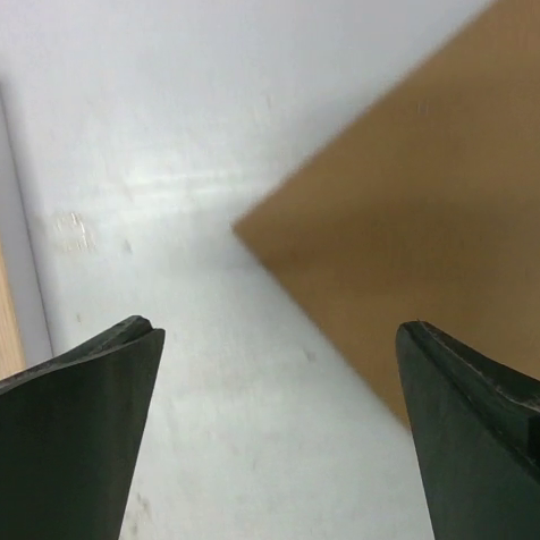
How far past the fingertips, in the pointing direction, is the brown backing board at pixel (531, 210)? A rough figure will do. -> Approx. 0.06 m.
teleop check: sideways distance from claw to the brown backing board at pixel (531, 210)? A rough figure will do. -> Probably 0.10 m right.
